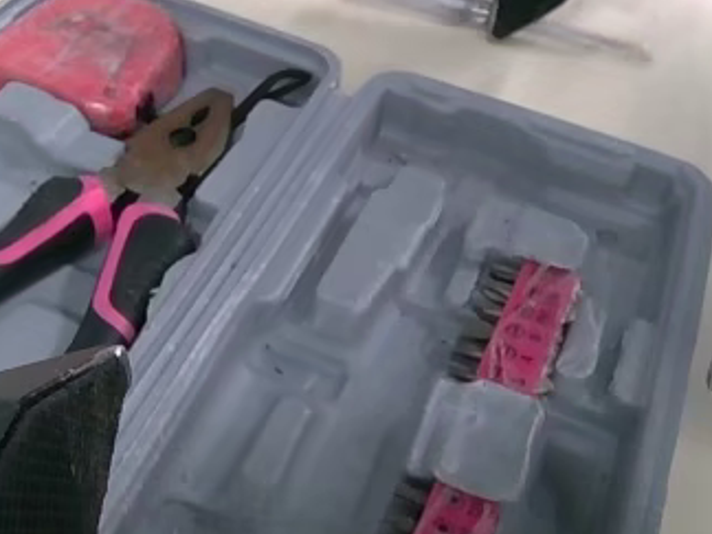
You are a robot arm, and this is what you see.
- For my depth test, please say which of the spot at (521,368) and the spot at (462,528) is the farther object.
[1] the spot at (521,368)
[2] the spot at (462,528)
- [1]
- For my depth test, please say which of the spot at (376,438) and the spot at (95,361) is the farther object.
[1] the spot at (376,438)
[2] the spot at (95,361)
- [1]
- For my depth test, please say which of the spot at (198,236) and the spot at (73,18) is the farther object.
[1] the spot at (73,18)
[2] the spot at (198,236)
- [1]
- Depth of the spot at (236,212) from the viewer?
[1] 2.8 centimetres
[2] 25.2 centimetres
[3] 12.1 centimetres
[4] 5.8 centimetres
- [2]
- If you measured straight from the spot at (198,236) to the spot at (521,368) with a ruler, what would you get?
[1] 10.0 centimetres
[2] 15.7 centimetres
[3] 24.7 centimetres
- [1]
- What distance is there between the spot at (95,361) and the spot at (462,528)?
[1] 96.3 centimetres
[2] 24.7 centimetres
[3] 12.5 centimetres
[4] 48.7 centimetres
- [3]
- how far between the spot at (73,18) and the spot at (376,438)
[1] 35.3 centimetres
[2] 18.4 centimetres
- [2]
